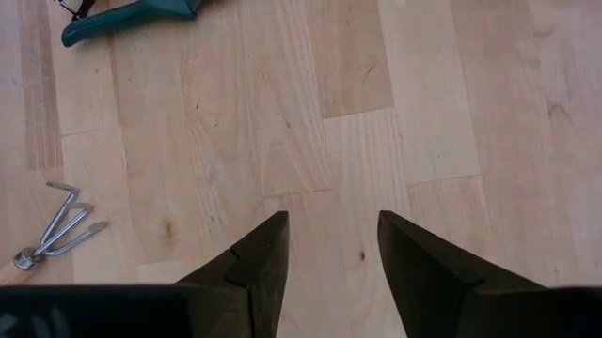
Q1. How much approach distance remains between the fingertips and the shears @ (x=132, y=19), in mm? No need to be exact.
A1. around 139 millimeters

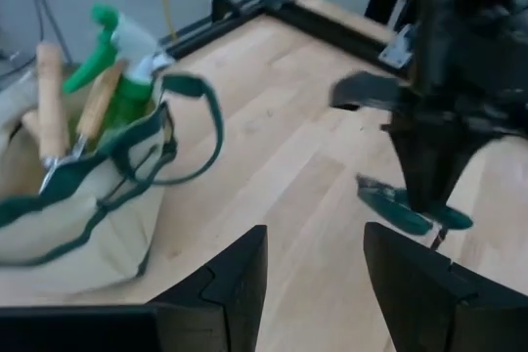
Q2. How much approach distance remains between the fingertips and the green spray bottle @ (x=117, y=41), in mm? No need to be exact.
A2. around 176 millimeters

